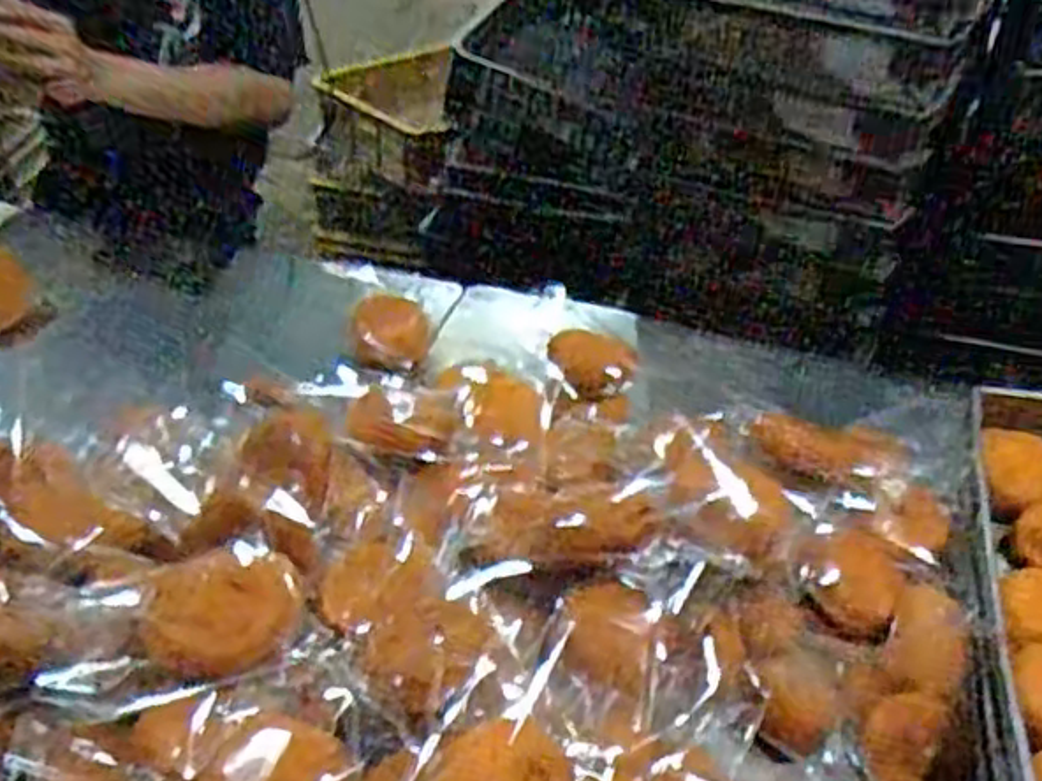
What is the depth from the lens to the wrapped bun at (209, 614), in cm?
73.4
